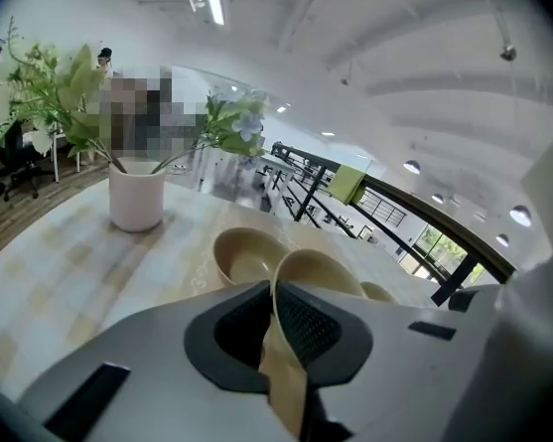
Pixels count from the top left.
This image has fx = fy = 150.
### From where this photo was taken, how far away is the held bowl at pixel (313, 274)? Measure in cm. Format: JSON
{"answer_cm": 15.2}

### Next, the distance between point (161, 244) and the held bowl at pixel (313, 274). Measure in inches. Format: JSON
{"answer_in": 8.0}

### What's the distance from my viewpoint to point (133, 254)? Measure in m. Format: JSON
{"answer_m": 0.143}

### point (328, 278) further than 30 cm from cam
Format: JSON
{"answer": false}

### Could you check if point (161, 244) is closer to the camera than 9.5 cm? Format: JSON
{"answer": false}

